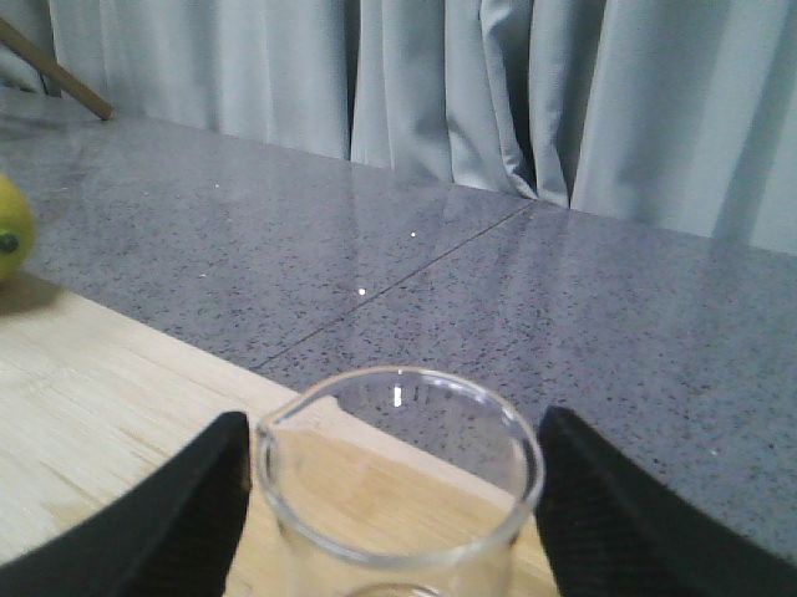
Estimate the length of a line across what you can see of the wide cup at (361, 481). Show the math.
Physical size: about 4.7 cm
Edge pixels: (260, 481), (542, 481)
Size in pixels = 542 - 260 = 282 px
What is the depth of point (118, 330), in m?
0.26
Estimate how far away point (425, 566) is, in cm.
9.5
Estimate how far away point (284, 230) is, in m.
0.43
